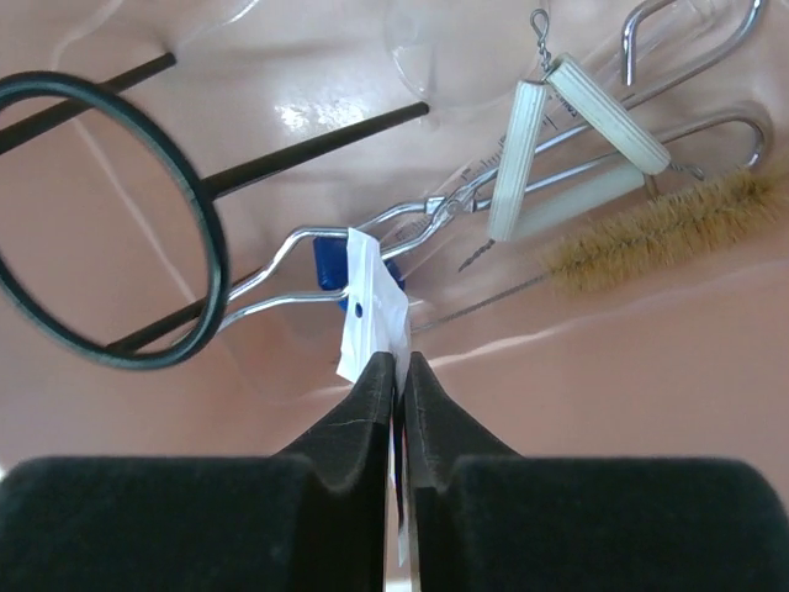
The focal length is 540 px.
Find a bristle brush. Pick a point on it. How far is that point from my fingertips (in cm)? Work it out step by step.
Where the fingertips would meet: pixel (397, 359), depth ≈ 15.0 cm
Bristle brush: pixel (699, 218), depth ≈ 19.8 cm
Forward = object depth − fingertip depth = 19.8 − 15.0 = 4.8 cm
Right of the fingertips ≈ 11.2 cm
Down from the fingertips ≈ -4.7 cm
Straight-line distance = √(forward² + right² + down²) = √(4.8² + 11.2² + (-4.7)²) = 13.1 cm
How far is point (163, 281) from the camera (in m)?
0.239
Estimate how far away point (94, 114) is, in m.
0.223
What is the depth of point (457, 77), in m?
0.214
